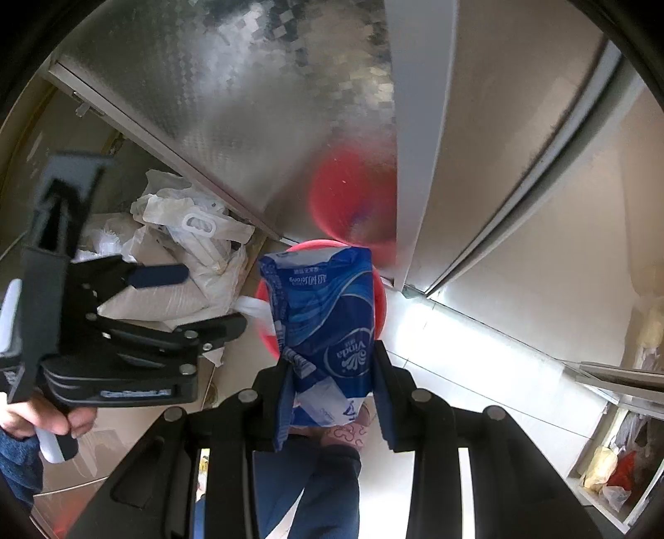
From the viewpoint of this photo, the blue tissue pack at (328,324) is 4.2 inches away.
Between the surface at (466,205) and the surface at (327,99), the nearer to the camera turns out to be the surface at (327,99).
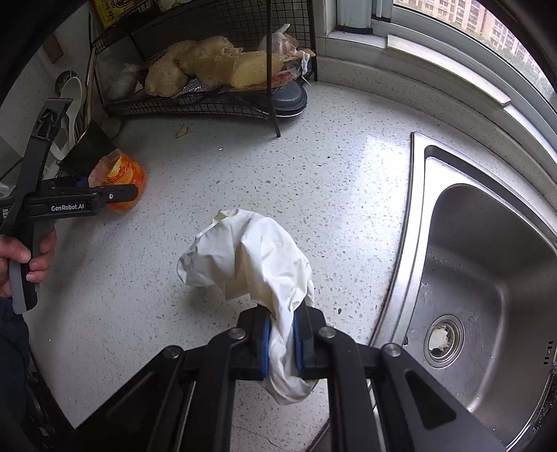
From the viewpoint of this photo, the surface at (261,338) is 3.0 inches away.
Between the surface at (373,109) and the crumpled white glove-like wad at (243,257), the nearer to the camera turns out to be the crumpled white glove-like wad at (243,257).
